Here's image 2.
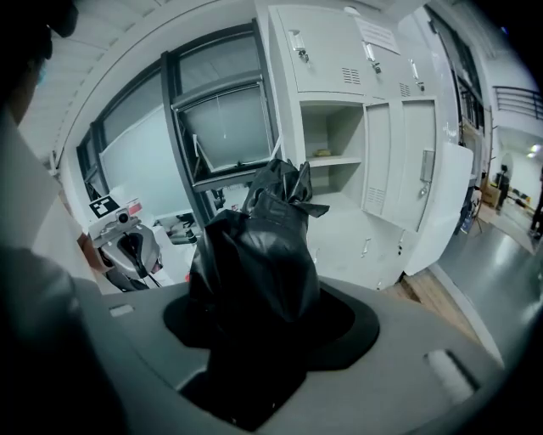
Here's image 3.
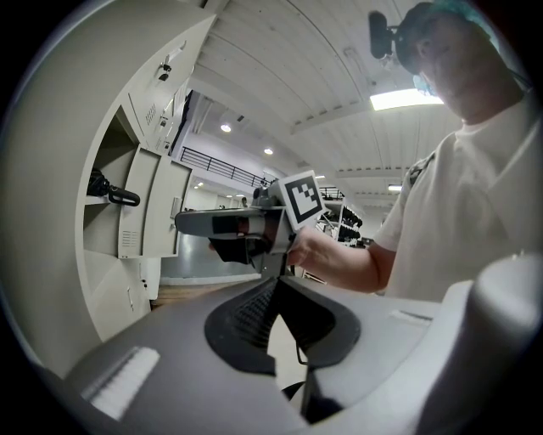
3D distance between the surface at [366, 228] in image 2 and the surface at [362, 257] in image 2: 19.8 cm.
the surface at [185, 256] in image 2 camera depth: 131.5 cm.
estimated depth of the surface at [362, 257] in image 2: 62.4 cm.
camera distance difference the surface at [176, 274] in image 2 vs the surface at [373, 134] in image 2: 69.6 cm.
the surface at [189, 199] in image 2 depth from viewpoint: 115.9 cm.
